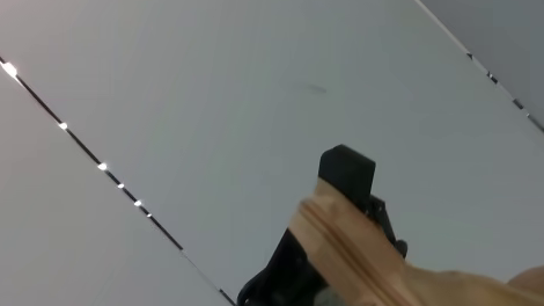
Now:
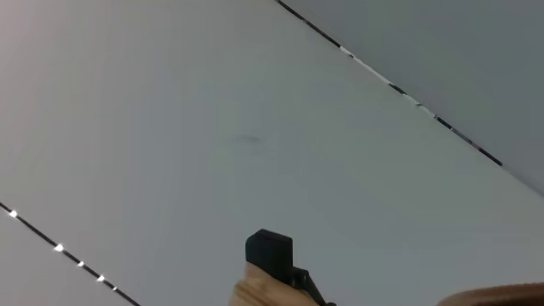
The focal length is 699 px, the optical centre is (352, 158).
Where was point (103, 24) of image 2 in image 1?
out of view
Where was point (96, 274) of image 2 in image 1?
[134, 198]
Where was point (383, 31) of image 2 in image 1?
out of view
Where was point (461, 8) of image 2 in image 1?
out of view
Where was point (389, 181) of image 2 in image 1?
[451, 157]
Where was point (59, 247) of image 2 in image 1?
[103, 166]
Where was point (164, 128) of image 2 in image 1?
[228, 60]
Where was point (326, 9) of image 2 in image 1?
out of view
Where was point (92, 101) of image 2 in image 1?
[158, 19]
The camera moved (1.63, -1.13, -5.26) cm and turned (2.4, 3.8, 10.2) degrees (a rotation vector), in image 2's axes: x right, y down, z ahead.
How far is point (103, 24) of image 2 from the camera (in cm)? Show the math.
Match in image 1: out of view, so can't triangulate
Depth: about 84.1 cm
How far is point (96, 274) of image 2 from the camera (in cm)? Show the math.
Match in image 1: (134, 198)
Lens distortion: small
Without the rotation = (134, 198) rotated by (-2.4, -3.8, -10.2) degrees = (95, 272)
Shift in y = 272 - 274 = -2 px, too small to triangulate
Depth: about 78.9 cm
